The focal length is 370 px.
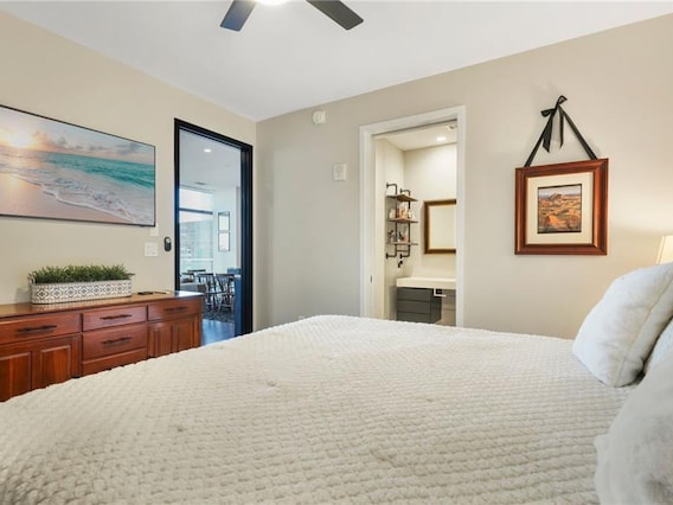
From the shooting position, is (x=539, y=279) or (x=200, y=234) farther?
(x=200, y=234)

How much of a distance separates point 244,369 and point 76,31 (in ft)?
8.75

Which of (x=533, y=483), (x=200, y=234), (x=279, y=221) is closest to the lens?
(x=533, y=483)

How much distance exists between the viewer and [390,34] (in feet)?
8.47

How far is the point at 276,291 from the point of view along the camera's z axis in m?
4.03

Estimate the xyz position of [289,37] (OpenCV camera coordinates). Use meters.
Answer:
(-0.33, -1.50, 2.58)

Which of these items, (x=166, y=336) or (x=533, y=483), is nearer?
(x=533, y=483)

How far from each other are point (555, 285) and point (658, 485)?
2507 millimetres

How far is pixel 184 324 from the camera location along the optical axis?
2825 millimetres

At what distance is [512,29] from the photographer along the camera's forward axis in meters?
2.54

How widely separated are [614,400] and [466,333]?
873mm

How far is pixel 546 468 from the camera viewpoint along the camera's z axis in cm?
70

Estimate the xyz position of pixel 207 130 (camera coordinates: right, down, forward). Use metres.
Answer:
(-1.28, -1.20, 3.61)

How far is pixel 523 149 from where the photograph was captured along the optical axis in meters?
2.80

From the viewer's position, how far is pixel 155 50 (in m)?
2.69

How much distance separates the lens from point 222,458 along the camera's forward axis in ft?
2.35

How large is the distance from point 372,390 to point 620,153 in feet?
8.19

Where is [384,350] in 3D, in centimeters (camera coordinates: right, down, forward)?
(20, 40, 155)

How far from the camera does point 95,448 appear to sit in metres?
0.74

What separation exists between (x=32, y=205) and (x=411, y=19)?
8.94 feet

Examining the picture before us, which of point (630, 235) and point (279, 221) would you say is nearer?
point (630, 235)

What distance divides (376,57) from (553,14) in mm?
1166

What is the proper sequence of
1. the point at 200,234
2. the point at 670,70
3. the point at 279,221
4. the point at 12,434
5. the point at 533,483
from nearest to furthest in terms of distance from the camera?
the point at 533,483 < the point at 12,434 < the point at 670,70 < the point at 279,221 < the point at 200,234
